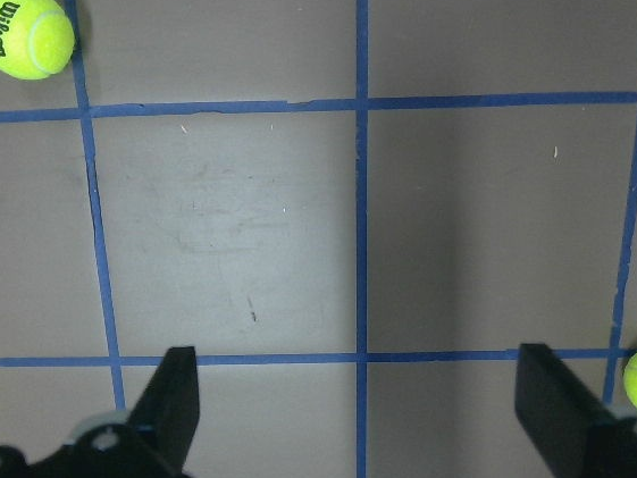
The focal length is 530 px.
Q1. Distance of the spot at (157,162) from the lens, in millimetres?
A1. 465 millimetres

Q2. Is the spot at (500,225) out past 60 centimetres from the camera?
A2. no

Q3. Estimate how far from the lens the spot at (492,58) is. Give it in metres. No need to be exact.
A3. 0.44 metres

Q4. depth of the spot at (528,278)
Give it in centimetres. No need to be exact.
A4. 49 centimetres

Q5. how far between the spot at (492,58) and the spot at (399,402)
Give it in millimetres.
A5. 329 millimetres

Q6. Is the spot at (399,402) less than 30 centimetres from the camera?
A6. no

